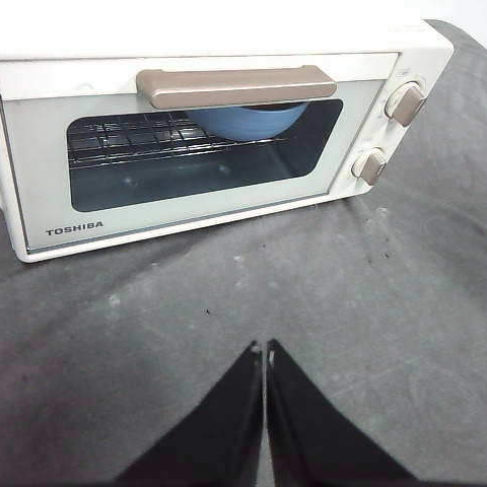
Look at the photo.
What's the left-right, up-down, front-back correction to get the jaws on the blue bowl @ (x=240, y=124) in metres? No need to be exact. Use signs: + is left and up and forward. [+0.02, +0.03, +0.27]
